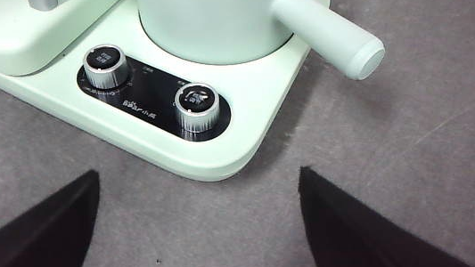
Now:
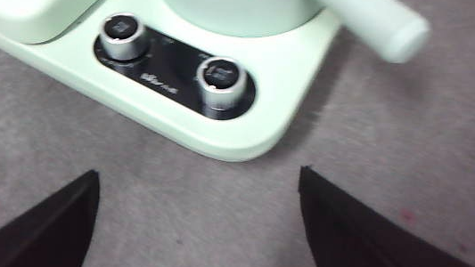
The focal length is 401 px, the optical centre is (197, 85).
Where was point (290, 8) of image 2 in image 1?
[262, 36]
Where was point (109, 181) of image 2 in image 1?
hidden
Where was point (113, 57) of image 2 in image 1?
[96, 86]
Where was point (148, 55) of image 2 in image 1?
[129, 83]
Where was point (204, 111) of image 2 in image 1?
[182, 134]
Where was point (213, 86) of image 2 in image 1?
[190, 110]
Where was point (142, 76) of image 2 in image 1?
[123, 104]
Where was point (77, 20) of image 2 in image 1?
[61, 53]
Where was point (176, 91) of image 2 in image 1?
[156, 116]
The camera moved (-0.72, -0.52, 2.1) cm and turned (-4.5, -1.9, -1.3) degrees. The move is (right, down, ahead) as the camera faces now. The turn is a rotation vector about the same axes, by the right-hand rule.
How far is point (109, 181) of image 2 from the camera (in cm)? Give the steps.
In image 1: hidden, so can't triangulate
Estimated depth ≈ 30.5 cm
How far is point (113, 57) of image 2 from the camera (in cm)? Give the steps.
In image 1: (96, 86)
Lens distortion: small
With the camera's turn undone = (96, 86) rotated by (4.5, 1.9, 1.3) degrees = (110, 52)
Disparity in y = 52 − 57 = -5 px, too small to triangulate
Estimated depth ≈ 30.0 cm
